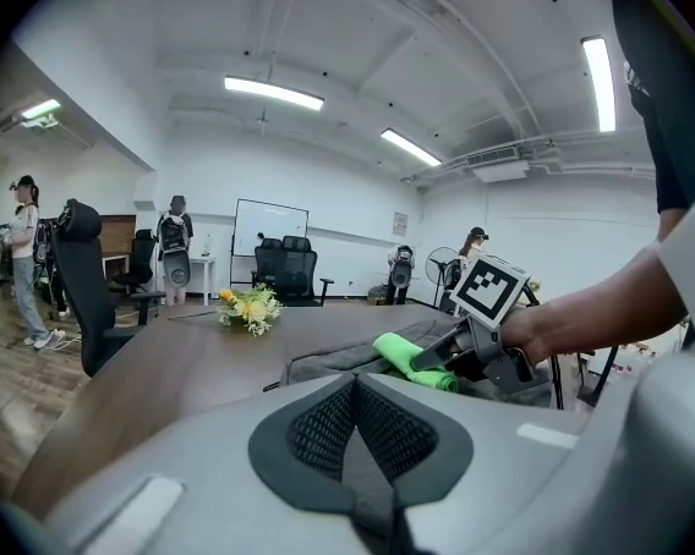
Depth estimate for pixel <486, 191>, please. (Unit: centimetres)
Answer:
295.8 centimetres
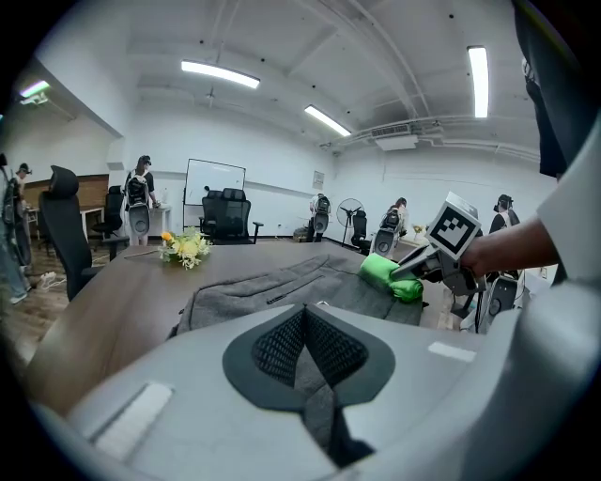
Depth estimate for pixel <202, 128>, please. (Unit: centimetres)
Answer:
216.4 centimetres
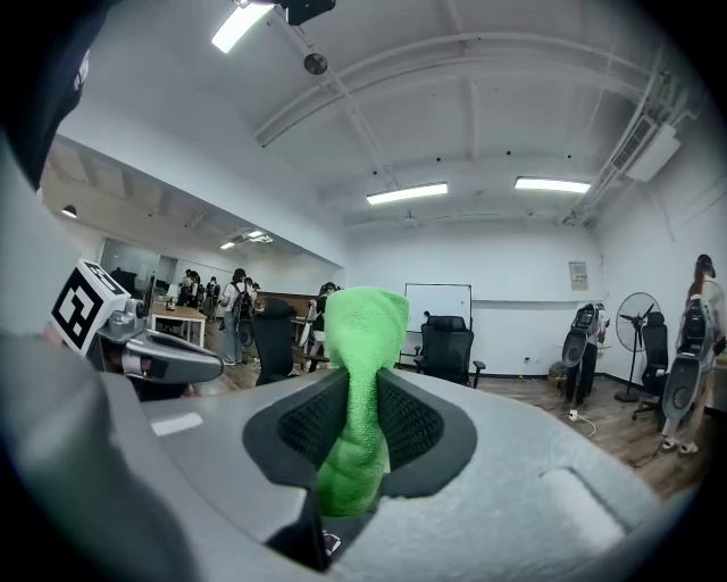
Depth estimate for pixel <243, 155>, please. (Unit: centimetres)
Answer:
170.0 centimetres
